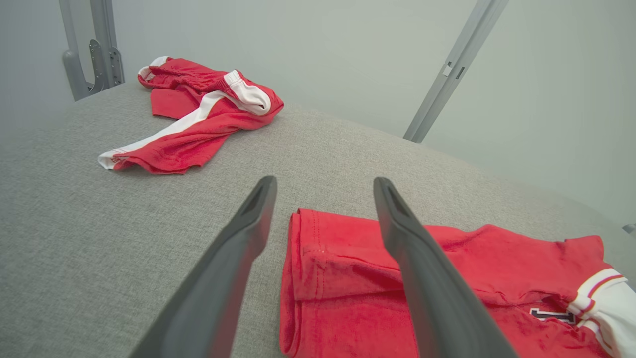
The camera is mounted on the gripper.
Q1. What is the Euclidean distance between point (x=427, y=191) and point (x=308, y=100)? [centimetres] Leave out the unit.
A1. 53

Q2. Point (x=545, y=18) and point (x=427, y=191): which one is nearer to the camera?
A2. point (x=427, y=191)

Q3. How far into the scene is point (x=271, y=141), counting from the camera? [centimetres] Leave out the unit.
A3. 32

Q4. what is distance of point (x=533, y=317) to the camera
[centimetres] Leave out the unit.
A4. 21

